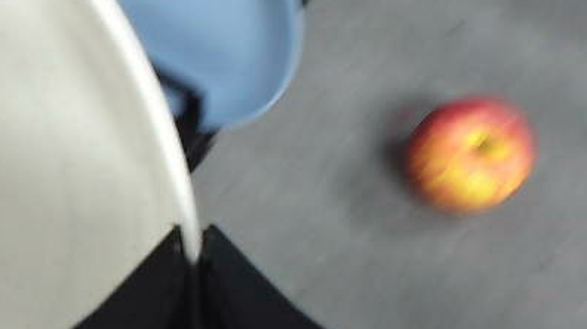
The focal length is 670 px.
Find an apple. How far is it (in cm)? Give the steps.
Pixel: (472, 151)
Edges: (430, 113), (511, 194)
Apparent span = sqrt((511 - 430)^2 + (194 - 113)^2) = 115 px
True span ≈ 6.8 cm
Distance = focal length * true span / apparent span = 670 * 6.8 / 115 = 39.6 cm
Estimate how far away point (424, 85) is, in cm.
50.3
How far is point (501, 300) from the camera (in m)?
0.439
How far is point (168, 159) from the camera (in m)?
0.121
